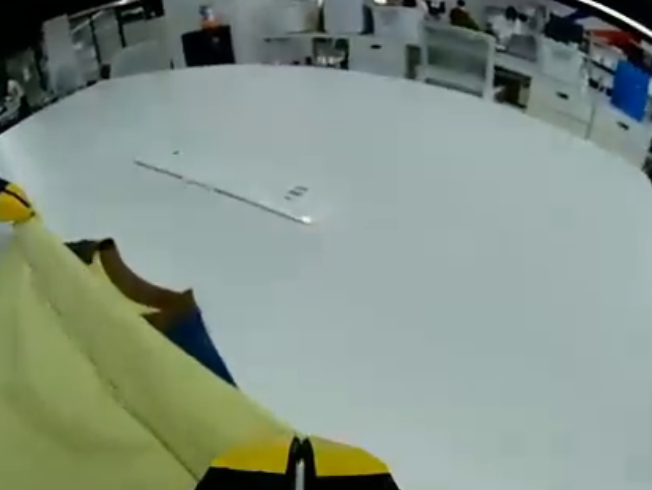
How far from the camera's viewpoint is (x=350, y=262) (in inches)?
8.98

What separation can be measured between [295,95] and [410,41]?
63.88 inches

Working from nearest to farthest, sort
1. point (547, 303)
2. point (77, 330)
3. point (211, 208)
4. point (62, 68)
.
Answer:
point (77, 330)
point (547, 303)
point (211, 208)
point (62, 68)

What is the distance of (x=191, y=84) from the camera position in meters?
0.76

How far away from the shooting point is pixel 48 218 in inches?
11.66

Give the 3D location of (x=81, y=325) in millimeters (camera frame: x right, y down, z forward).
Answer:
(-162, 51, 174)

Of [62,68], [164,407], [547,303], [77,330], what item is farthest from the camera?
[62,68]

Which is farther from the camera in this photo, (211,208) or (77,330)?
(211,208)

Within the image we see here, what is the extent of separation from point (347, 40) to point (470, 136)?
191.8cm

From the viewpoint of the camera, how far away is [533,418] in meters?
0.14

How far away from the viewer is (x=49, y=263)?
0.695 ft

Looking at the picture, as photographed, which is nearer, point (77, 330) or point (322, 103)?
point (77, 330)

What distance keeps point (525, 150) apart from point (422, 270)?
0.32m

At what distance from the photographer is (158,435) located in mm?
125

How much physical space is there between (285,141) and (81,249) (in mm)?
262

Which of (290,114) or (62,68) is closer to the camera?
(290,114)

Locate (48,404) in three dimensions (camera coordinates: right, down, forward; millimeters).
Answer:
(-159, 89, 126)

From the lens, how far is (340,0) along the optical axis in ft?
5.90

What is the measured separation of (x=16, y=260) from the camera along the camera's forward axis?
22.3cm

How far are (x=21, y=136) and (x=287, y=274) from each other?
1.18 metres

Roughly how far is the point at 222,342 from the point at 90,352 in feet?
0.29

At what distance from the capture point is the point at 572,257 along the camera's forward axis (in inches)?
9.11

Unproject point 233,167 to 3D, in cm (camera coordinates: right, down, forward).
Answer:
(-9.7, -8.4, 34.3)
